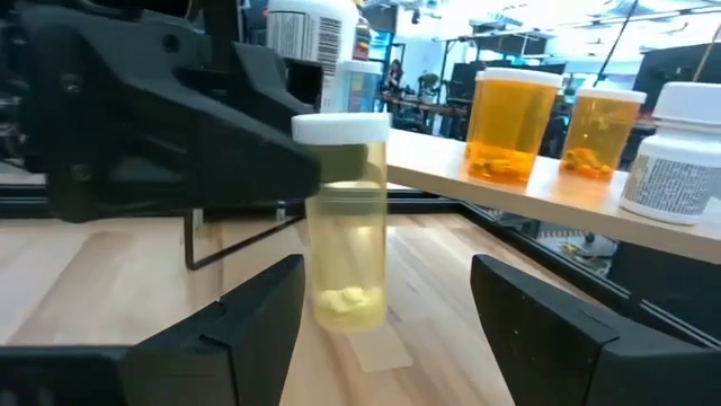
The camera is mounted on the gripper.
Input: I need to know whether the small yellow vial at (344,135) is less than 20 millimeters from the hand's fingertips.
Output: no
